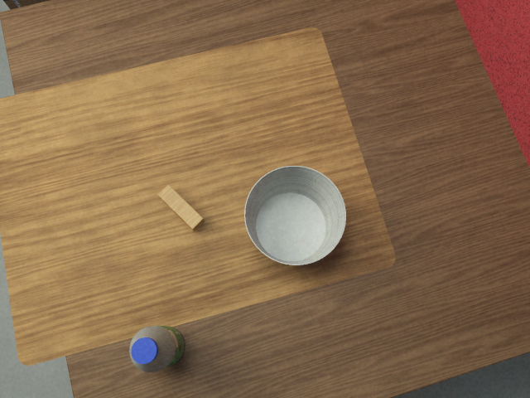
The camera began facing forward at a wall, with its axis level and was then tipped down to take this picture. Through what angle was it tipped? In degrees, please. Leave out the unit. 76
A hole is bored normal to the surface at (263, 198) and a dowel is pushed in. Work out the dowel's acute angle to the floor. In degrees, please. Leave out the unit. 11
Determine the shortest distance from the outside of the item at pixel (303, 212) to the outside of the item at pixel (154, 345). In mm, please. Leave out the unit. 160
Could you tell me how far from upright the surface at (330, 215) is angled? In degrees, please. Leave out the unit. 10
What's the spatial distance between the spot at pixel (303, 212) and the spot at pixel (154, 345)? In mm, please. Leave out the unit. 315
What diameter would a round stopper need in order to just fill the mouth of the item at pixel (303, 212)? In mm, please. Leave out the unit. 140
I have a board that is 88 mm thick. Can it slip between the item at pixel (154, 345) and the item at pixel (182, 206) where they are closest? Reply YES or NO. YES.
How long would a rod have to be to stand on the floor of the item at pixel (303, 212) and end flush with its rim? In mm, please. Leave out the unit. 89
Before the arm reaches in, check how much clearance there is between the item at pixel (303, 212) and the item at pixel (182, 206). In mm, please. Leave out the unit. 75
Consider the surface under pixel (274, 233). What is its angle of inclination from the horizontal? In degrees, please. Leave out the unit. 0
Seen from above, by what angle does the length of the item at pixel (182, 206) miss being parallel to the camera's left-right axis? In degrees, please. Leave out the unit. 44
